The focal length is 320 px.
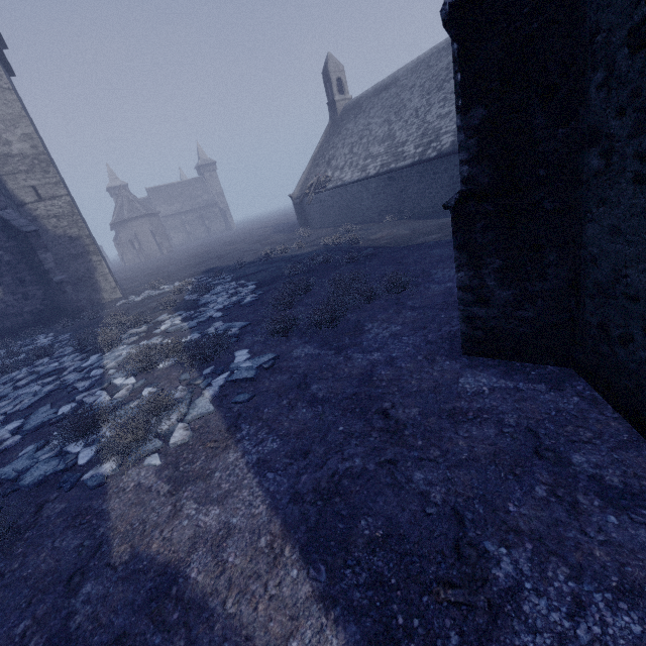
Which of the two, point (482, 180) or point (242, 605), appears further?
point (482, 180)

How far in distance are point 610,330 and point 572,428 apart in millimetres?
1024

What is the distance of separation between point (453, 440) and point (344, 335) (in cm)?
345

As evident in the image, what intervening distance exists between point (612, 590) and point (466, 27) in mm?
4782

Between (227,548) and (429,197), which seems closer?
(227,548)

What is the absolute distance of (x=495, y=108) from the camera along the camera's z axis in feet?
10.9

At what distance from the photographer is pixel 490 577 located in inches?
90.4

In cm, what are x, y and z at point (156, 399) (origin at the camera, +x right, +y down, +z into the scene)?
(-275, 126, 536)

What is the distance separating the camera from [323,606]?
7.91 feet

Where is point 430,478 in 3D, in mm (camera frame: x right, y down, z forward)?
(1043, 1513, 3133)

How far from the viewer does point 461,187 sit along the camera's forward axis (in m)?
3.88

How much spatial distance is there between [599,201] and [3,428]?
1057 centimetres

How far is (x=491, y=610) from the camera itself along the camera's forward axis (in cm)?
214

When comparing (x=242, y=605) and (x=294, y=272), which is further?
(x=294, y=272)

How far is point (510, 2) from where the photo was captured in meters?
2.94

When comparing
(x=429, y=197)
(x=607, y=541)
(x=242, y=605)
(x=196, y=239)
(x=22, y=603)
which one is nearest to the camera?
(x=607, y=541)

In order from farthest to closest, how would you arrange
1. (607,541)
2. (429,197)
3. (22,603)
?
(429,197)
(22,603)
(607,541)

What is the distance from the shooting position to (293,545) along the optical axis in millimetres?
2893

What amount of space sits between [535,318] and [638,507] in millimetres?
2139

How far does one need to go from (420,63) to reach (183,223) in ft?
207

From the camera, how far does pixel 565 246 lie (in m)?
3.49

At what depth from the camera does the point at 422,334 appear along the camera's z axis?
580 centimetres

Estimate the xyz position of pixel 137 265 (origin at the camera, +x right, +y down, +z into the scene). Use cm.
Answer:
(-2787, -858, 4859)
